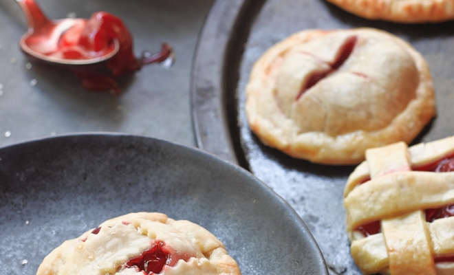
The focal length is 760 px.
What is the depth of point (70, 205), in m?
0.293
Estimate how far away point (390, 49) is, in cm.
36.0
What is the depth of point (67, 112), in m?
0.396
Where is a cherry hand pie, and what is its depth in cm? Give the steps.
Position in the image: (339, 94)
Edges: (245, 104), (433, 86)
Span in the image = √((433 - 245)² + (104 - 86)²) = 189 px
Physical span ≈ 8.8 cm
Depth = focal length × physical span / span in the image = 760 × 8.8 / 189 = 35.4 cm
